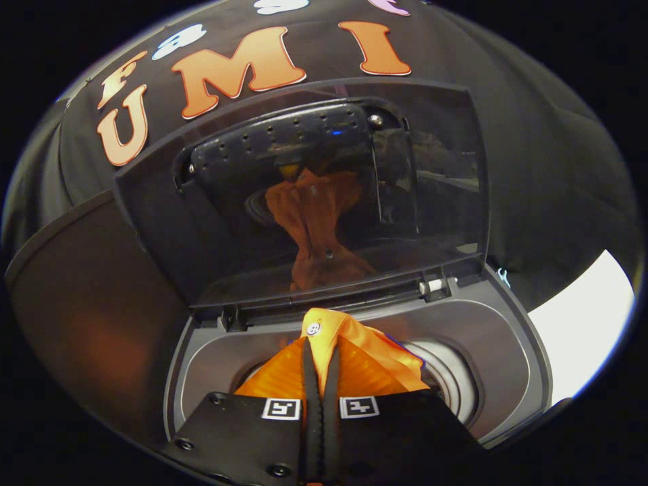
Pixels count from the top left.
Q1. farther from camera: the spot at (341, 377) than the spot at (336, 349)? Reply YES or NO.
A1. NO

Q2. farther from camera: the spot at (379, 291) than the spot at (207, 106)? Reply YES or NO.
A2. NO

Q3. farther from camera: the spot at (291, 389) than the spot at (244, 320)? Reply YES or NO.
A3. NO

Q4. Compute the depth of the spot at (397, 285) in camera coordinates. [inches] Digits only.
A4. 9.5

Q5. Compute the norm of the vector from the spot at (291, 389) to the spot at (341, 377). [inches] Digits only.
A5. 1.0

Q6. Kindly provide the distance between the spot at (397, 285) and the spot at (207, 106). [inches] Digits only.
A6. 26.9

